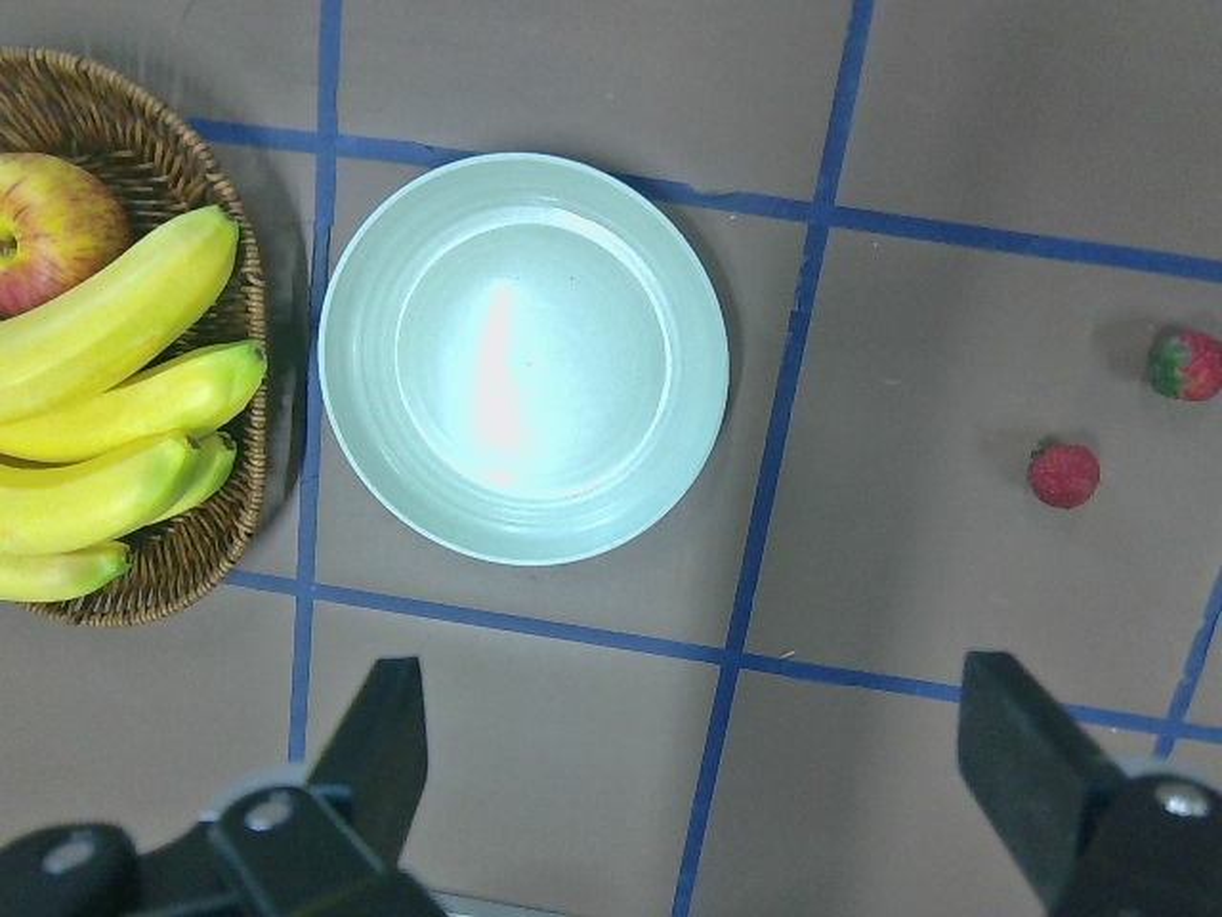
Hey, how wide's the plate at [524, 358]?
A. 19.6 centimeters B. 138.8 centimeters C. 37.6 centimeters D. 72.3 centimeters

A.

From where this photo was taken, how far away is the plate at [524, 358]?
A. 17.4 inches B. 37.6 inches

A.

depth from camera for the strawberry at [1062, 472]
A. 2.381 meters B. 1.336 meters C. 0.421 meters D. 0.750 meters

C.

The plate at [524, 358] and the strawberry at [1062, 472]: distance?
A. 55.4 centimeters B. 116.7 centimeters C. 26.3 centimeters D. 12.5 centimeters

C.

